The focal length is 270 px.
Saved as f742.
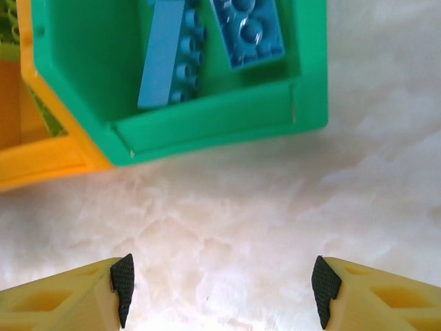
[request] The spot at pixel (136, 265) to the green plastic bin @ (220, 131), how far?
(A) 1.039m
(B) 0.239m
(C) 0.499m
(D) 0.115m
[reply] D
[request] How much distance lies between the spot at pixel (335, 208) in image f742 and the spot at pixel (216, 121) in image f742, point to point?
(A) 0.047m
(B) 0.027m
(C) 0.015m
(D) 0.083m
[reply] D
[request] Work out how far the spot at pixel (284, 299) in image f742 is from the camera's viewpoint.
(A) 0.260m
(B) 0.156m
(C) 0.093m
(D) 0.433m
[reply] B
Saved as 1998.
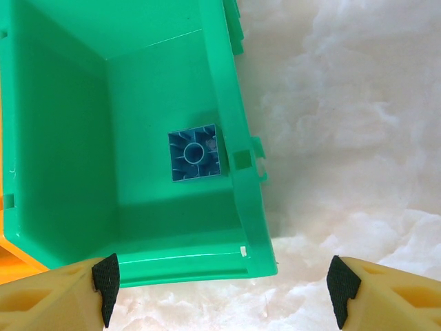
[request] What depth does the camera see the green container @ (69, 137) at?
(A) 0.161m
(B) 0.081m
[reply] A
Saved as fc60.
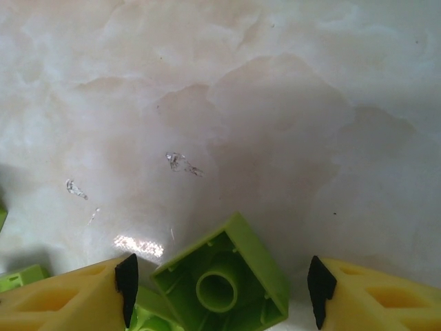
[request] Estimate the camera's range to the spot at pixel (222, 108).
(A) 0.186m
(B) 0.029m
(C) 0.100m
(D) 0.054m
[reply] C
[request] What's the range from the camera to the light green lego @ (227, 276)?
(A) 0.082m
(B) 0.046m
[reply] A
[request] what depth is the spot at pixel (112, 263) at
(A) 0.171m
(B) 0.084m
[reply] B
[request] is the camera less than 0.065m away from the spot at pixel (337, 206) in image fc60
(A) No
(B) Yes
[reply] A
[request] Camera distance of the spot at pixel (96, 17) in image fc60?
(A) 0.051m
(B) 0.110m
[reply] B
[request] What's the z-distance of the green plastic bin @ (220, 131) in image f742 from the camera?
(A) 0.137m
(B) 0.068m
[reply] A
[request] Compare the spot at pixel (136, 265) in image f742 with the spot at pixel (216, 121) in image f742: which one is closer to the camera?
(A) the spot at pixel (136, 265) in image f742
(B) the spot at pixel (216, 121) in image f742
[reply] B
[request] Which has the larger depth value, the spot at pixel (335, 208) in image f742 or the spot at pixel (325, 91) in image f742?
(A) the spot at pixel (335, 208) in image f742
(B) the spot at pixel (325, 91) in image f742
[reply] A
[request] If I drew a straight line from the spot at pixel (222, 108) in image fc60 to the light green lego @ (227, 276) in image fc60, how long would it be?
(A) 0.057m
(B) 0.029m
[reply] A
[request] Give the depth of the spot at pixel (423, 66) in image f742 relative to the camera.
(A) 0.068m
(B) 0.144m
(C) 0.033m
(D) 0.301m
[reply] B
